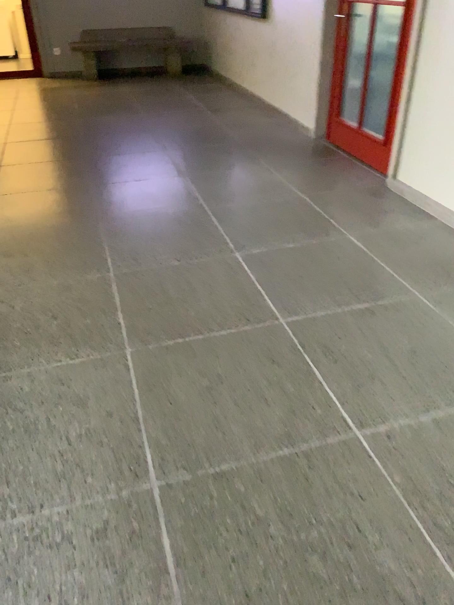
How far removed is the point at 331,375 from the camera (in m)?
1.94

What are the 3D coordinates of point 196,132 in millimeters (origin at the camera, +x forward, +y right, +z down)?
(4918, -291, -1600)

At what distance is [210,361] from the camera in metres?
2.02

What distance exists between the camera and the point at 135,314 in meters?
2.30

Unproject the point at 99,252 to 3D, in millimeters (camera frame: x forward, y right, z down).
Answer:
(2814, -709, -241)

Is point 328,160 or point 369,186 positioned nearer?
point 369,186

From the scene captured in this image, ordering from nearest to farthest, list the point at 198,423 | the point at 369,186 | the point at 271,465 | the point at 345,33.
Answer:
the point at 271,465
the point at 198,423
the point at 369,186
the point at 345,33

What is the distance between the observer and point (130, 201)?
346cm

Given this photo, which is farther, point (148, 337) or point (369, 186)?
point (369, 186)

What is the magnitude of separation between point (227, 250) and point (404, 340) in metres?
1.12

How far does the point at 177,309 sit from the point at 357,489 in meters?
1.15

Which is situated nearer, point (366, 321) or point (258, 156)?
point (366, 321)

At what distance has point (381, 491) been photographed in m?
1.50

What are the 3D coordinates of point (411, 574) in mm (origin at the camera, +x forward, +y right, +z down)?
(1288, 475, 713)

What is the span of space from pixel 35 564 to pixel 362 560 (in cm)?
86

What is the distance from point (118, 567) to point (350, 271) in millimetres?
1783

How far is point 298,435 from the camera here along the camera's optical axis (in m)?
1.69

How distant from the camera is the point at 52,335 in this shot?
2.17 m

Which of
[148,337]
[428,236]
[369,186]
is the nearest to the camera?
[148,337]

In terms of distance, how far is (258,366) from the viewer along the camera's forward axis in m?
2.00

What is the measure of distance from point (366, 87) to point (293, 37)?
59.7 inches

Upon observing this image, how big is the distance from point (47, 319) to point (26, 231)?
1.02 metres

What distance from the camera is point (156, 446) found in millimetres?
1658
